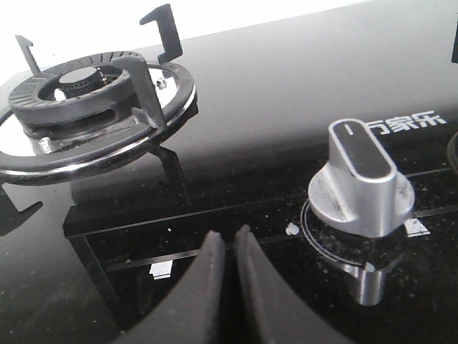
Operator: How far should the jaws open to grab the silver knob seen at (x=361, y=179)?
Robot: 4.1 cm.
